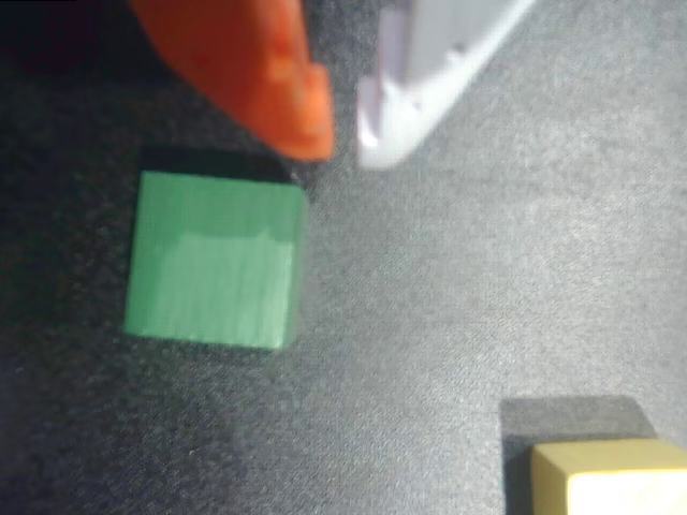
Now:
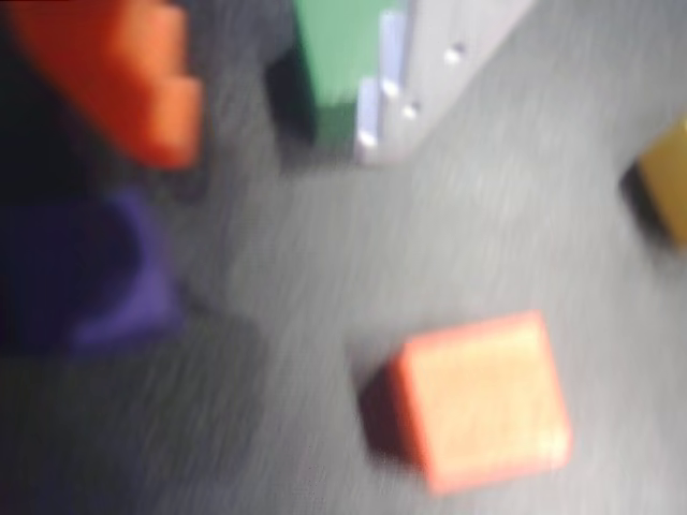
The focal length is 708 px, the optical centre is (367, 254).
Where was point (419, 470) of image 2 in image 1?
out of view
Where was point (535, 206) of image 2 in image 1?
[410, 488]
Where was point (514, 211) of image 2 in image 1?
[383, 487]
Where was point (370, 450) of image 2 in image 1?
out of view
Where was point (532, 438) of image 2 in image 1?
out of view
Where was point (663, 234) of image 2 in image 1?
out of view
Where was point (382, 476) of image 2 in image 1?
out of view
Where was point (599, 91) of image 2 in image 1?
[549, 364]
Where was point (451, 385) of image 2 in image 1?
out of view
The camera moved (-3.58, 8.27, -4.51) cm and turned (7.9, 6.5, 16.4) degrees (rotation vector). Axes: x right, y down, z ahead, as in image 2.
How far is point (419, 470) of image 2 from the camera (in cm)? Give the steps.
Match in image 1: out of view, so can't triangulate
Depth ≈ 15.7 cm
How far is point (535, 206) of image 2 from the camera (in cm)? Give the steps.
Match in image 1: (410, 488)
Lens distortion: small
With the camera's turn undone = (410, 488) rotated by (-7.9, -6.5, -16.4) degrees = (413, 587)
Shift in y = 587 - 206 = 381 px
Pixels from centre = 587 - 254 = 333 px
Depth = (focal length · move down - pixels from centre · move ahead) / shift = (708 · 8.27 - 333 · (-4.51)) / 381 = (5855.16 - (-1501.83)) / 381 = 7356.99 / 381 = 19.3 cm
